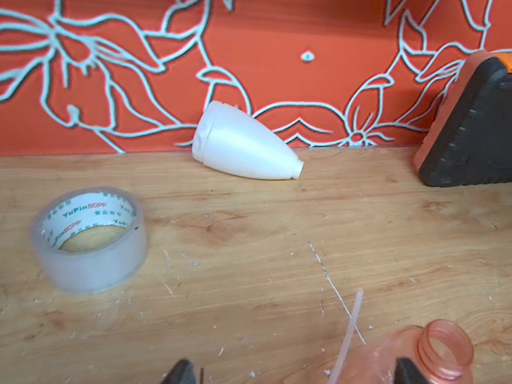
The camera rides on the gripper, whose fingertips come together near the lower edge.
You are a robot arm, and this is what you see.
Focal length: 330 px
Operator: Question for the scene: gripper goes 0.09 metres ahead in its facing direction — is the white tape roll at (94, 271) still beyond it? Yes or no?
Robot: yes
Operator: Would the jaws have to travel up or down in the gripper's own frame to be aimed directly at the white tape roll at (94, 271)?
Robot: Go down.
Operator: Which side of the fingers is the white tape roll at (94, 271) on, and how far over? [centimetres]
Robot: 17.9 centimetres to the left, more or less.
